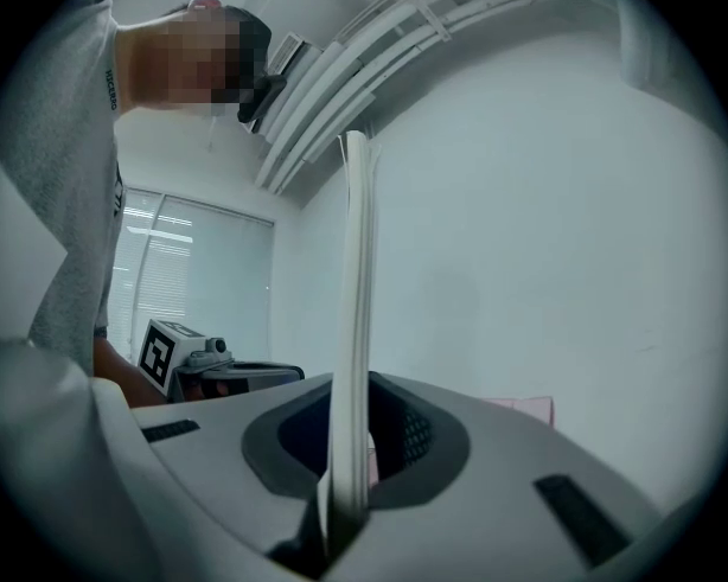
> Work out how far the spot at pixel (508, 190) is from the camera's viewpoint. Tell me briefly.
Estimated at 49.7 cm.
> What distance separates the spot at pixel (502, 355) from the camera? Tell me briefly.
Maybe 50.6 cm.
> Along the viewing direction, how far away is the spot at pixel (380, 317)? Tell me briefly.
Close to 87.5 cm.
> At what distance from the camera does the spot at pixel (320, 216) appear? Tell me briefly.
Maybe 139.3 cm.
